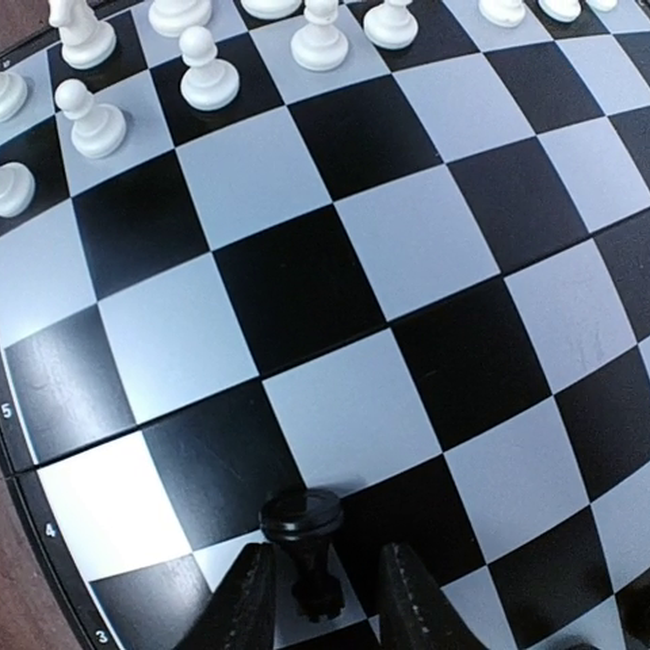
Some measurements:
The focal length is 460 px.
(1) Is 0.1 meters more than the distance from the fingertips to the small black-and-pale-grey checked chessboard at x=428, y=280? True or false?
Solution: true
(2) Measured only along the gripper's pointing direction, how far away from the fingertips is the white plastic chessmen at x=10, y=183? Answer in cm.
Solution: roughly 4.5 centimeters
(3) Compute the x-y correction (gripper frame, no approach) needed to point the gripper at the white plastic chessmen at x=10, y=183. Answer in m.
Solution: left 0.086 meters; up 0.081 meters
